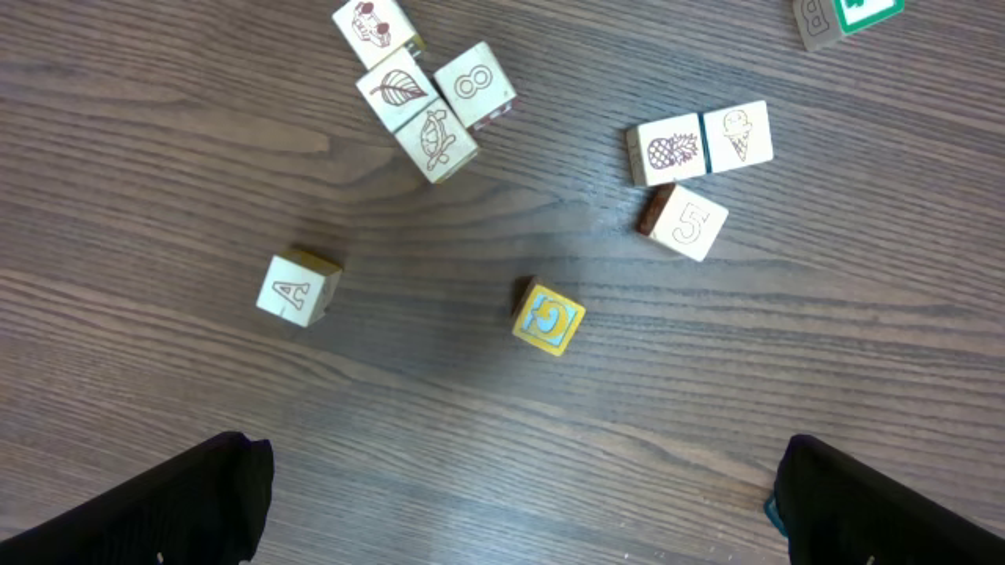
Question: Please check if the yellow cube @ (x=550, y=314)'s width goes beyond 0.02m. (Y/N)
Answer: Y

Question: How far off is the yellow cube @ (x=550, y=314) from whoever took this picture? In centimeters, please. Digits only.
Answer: 26.5

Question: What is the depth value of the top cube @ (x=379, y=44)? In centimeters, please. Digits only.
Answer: 24.4

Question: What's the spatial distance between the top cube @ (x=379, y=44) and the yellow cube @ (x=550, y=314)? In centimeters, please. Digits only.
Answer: 15.7

